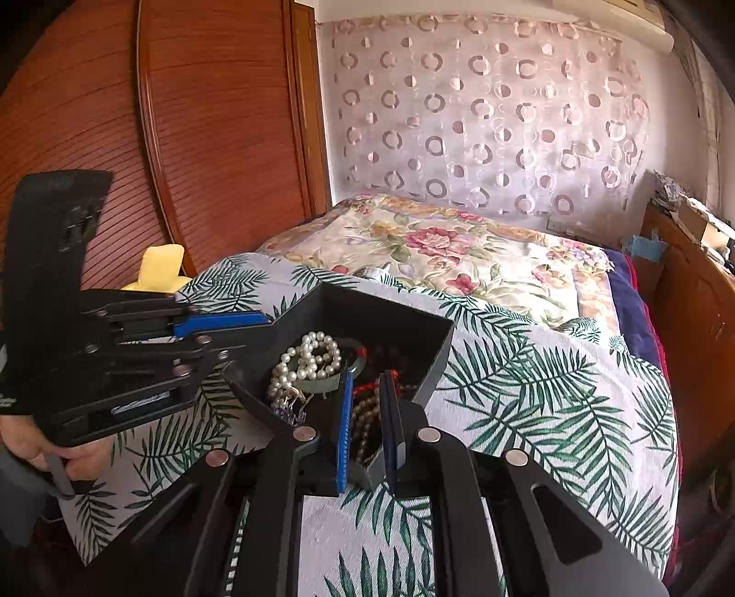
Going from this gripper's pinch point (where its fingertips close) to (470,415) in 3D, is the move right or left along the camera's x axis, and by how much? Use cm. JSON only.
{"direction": "right", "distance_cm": 8.0}

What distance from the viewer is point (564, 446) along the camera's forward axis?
0.16 meters

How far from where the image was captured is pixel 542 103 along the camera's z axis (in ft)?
3.74

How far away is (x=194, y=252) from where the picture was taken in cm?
85.1

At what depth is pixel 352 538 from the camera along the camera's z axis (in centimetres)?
13.6

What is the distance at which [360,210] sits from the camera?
4.116 ft

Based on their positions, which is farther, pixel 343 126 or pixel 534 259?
pixel 343 126

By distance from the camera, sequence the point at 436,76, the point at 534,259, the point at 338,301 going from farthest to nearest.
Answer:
the point at 436,76 → the point at 534,259 → the point at 338,301

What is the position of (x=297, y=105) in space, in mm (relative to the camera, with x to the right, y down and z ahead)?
(-311, -932, 1016)

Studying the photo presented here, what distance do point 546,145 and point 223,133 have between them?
1796 mm

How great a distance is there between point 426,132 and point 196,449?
6.777ft

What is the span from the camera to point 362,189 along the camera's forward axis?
2153 millimetres

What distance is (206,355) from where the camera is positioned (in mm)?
120

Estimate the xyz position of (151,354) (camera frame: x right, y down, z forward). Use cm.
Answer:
(-9.5, 2.0, 9.8)

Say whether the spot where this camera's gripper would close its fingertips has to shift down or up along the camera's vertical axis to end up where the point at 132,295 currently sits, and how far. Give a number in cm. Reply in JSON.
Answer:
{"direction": "up", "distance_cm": 4.6}

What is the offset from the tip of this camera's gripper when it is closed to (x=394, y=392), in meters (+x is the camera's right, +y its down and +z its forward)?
(0.010, -0.006, -0.027)

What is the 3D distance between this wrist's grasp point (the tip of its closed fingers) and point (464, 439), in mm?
108

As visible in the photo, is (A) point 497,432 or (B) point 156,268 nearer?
(A) point 497,432

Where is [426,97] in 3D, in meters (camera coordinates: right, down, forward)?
(0.405, -1.436, 1.487)

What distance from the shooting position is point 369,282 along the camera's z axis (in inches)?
13.91

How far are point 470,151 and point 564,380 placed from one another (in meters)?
1.86

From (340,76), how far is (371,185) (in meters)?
0.96

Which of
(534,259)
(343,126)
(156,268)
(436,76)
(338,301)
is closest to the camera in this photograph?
(338,301)

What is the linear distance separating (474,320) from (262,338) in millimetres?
215

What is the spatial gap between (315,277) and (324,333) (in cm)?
12.4

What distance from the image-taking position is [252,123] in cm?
87.4

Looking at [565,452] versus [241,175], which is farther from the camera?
[241,175]
